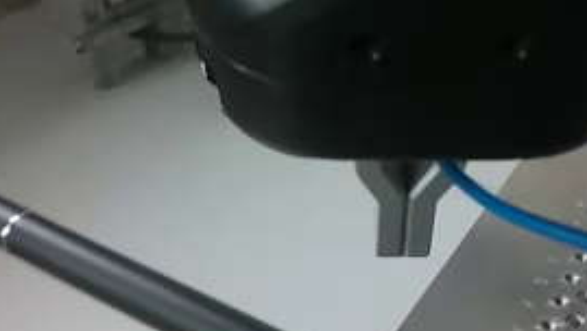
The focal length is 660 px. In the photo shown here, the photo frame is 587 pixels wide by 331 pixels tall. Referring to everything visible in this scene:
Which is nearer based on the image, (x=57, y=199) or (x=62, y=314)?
(x=62, y=314)

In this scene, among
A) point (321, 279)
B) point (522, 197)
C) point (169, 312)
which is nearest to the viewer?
point (169, 312)

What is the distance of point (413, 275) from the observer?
4.294 feet

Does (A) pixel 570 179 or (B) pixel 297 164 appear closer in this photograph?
(A) pixel 570 179

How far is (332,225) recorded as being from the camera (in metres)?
1.452

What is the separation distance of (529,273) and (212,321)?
0.569 ft

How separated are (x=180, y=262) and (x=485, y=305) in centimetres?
111.3

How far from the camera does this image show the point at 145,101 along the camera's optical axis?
6.409 ft

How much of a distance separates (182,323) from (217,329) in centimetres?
2.2

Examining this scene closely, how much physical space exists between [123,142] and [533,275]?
154.2cm

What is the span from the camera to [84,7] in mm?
1945

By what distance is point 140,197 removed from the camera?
1.571 m

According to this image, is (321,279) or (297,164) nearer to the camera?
(321,279)

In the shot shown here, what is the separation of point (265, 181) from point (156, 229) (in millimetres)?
284

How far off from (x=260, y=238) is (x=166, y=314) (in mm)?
1060

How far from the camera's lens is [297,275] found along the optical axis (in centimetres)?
132.8

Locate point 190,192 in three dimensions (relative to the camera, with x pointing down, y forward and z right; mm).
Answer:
(65, 1577, -238)

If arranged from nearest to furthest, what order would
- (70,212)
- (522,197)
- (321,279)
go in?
(522,197), (321,279), (70,212)

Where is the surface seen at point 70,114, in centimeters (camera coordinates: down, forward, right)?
(-13.8, 190.6, -60.7)

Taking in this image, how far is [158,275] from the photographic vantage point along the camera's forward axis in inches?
15.43

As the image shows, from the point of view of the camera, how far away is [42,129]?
6.054 feet

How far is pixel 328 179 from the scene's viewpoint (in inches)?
62.97

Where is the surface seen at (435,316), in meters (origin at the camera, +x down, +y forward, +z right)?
(0.075, 0.321, 0.070)
